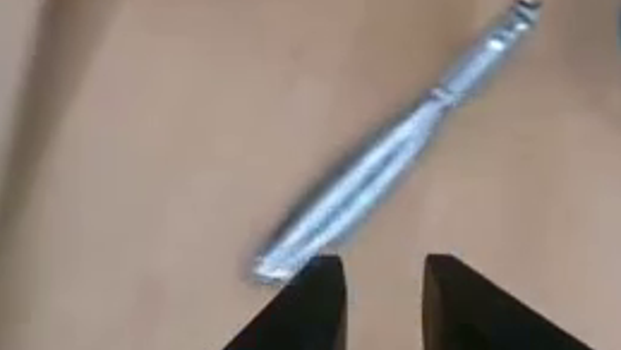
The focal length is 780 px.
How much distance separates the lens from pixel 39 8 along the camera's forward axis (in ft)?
0.817

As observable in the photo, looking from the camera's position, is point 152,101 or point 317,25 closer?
point 152,101

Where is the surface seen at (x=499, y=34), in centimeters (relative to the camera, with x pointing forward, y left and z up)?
(32.0, -7.8, 5.8)

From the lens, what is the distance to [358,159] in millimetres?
298

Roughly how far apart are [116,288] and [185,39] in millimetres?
102

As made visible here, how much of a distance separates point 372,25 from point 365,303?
0.387 feet

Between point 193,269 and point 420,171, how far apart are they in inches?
3.83

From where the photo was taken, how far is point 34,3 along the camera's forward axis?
249mm

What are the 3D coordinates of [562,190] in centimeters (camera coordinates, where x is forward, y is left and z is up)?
(31.8, -10.3, -0.6)

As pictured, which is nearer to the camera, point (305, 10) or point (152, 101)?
point (152, 101)

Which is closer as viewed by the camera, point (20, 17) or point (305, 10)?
point (20, 17)

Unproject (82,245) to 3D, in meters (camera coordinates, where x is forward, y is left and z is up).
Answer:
(0.271, 0.080, -0.025)

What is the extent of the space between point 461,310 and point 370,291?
20.2 centimetres

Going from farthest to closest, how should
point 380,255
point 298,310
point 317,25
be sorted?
point 317,25 > point 380,255 > point 298,310

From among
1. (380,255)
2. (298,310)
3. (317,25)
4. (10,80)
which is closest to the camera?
(298,310)

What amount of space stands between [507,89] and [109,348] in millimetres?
191

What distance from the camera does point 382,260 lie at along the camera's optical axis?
292mm

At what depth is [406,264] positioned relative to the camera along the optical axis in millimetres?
293

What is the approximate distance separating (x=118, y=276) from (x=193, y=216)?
0.034 m

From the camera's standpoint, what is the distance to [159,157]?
0.288 metres

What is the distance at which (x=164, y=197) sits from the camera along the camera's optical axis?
0.928 ft

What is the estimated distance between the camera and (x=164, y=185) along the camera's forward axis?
0.932 feet

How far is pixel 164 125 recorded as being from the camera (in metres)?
0.292
